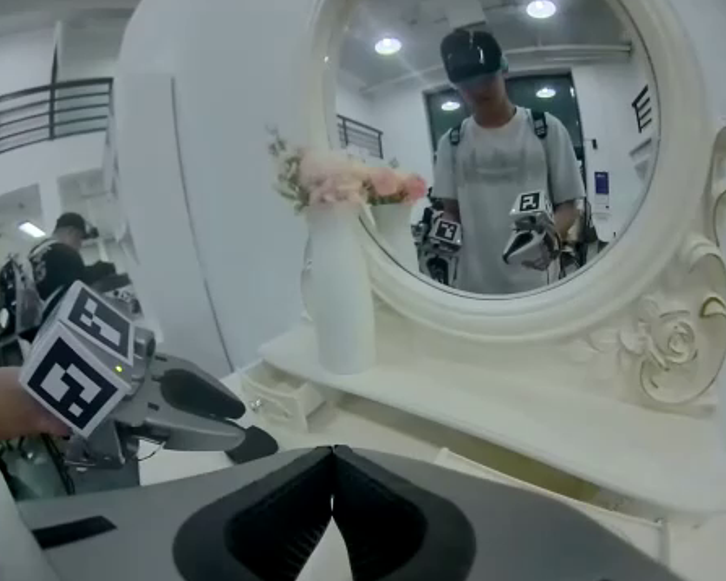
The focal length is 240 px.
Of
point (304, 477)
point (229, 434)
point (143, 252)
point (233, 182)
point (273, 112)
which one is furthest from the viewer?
point (143, 252)

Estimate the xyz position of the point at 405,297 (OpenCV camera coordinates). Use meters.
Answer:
(0.061, 0.010, 0.357)

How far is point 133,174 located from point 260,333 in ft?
2.61

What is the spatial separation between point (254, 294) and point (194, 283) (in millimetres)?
419

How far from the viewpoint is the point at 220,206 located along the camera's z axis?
69.9 cm

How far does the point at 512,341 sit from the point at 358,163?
0.29m

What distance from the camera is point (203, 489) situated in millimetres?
48

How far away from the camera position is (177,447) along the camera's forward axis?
0.487ft

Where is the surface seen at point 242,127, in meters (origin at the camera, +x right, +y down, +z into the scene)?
(-0.288, -0.425, 0.535)

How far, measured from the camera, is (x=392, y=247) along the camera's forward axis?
1.383ft

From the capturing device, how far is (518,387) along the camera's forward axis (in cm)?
28.1

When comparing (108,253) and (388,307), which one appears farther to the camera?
(108,253)

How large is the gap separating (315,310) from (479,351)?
0.781 feet

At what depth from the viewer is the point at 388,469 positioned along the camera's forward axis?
0.07 metres

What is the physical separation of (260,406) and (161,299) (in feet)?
2.56

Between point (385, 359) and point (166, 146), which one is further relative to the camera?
point (166, 146)

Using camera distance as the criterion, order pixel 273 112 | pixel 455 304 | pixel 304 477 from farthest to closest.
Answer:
1. pixel 273 112
2. pixel 455 304
3. pixel 304 477

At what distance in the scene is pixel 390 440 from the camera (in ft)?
1.04

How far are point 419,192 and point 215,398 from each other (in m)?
0.41

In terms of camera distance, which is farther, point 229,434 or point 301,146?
point 301,146

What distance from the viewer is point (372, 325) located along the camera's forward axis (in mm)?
356

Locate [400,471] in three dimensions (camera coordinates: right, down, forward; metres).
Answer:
(0.014, 0.061, 0.070)

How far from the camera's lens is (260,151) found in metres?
0.52
